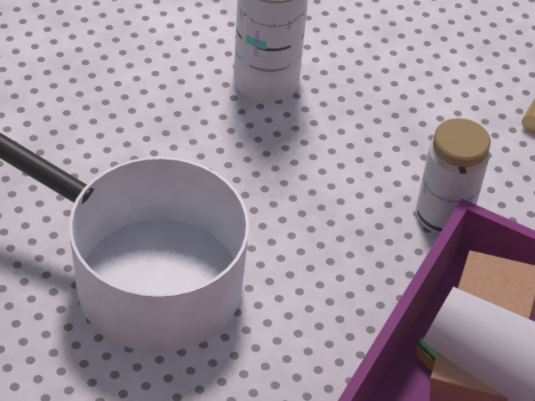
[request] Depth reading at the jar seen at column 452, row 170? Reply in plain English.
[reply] The depth is 1.32 m.
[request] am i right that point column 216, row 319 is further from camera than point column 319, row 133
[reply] No
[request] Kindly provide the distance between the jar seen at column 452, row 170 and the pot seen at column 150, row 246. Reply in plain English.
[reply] Just about 0.31 m.
